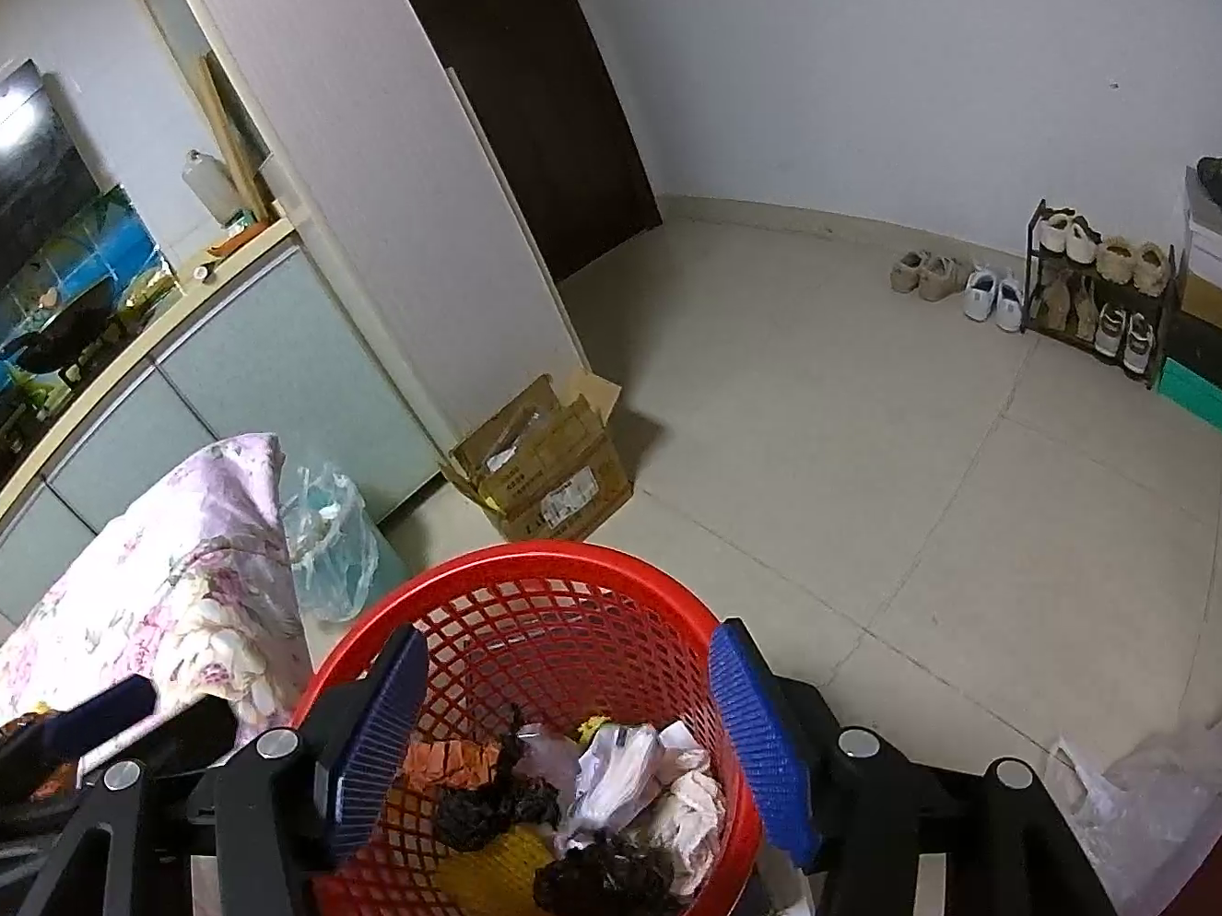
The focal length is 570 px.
Question: Hey, quick question: would the cardboard box at (540, 465) be too wide for the gripper if the fingers open to 24 centimeters? Answer in JSON.
Answer: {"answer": true}

Question: Looking through the camera, how would the red plastic basket at (566, 631) have to move, left/right, up/down and forward/back, to end up at the cardboard box at (540, 465)? (Unit: centimeters) Use signs: + is right and down and forward. Answer in JSON.
Answer: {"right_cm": -5.0, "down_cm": -11.9, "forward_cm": 74.4}

